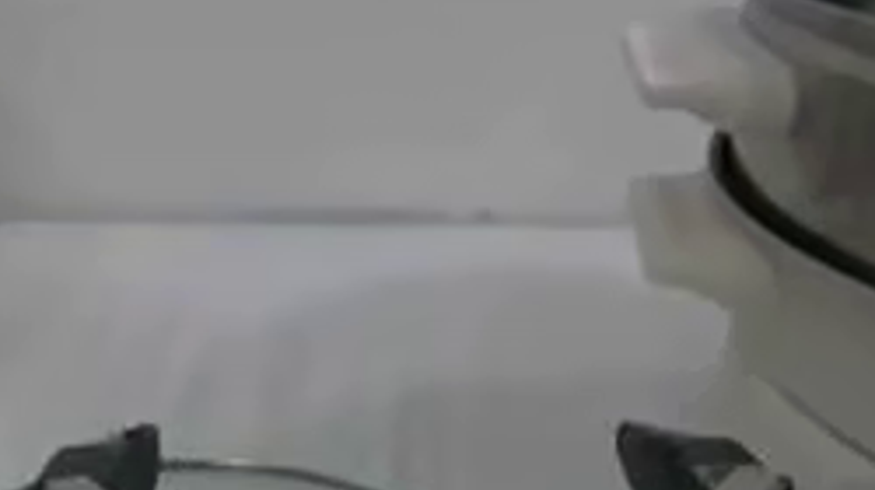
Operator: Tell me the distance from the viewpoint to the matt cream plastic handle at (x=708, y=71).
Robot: 35.1 centimetres
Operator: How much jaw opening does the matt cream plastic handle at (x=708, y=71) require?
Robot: 4.7 centimetres
